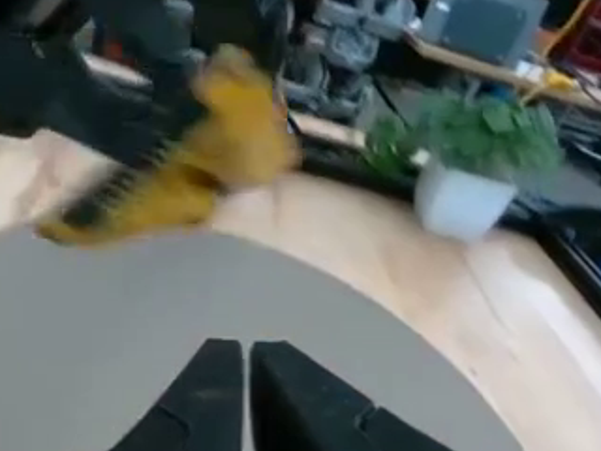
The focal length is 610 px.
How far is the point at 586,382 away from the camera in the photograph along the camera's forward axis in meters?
0.483

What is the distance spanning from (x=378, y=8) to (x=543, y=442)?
1885 millimetres

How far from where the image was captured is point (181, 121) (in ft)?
0.528

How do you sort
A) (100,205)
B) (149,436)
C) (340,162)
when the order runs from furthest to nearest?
(340,162)
(100,205)
(149,436)

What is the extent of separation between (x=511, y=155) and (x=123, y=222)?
46.6 cm

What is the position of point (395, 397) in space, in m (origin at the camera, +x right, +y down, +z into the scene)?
(0.056, 0.105, 0.381)

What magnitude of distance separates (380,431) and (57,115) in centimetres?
12.8

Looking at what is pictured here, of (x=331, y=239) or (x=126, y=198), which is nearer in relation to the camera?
(x=126, y=198)

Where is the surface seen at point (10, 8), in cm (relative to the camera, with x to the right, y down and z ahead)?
(-7.7, -5.8, 15.1)

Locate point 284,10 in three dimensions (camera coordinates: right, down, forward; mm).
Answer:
(-17, -197, 570)

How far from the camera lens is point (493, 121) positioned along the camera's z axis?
0.546 m

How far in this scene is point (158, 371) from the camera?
0.321 metres

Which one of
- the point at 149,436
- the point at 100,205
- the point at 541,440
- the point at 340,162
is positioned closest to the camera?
the point at 149,436

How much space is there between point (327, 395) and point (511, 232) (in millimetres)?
655

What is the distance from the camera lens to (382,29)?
6.816 ft

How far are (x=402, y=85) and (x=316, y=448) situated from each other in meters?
2.314

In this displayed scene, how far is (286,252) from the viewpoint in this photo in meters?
0.483

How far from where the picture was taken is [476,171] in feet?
1.884

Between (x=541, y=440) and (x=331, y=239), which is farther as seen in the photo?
(x=331, y=239)

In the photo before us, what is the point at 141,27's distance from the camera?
157mm

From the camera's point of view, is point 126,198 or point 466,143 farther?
point 466,143

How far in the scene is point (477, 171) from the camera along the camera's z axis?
57.4 centimetres

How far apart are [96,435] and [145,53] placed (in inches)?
7.47
